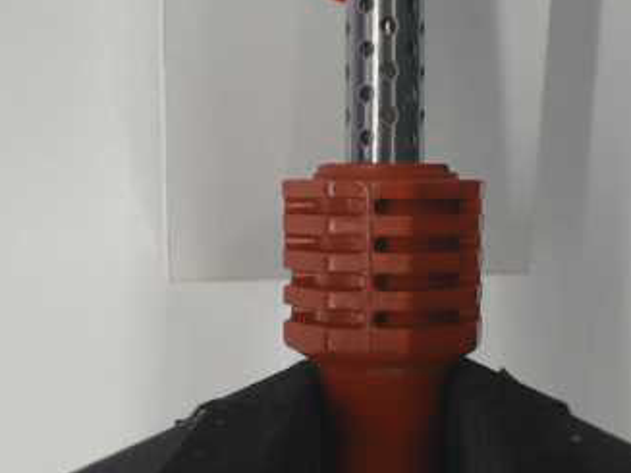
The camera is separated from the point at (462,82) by 0.18 meters.
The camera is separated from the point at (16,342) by 0.20 meters.
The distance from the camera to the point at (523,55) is 0.18 meters.
